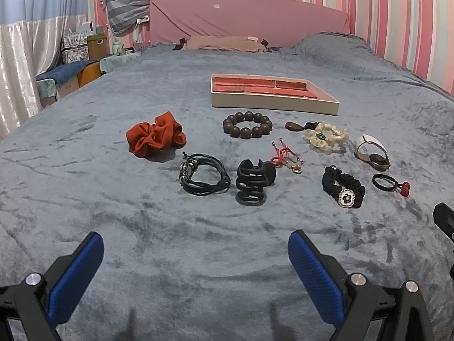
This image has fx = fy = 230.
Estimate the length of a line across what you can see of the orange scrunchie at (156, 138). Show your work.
Real span ~ 9.0 cm
Edge pixels: (128, 148), (182, 126)
Span in the image = sqrt((182 - 128)**2 + (148 - 126)**2) = 58 px
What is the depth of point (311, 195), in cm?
25.1
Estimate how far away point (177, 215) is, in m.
0.234
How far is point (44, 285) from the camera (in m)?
0.060
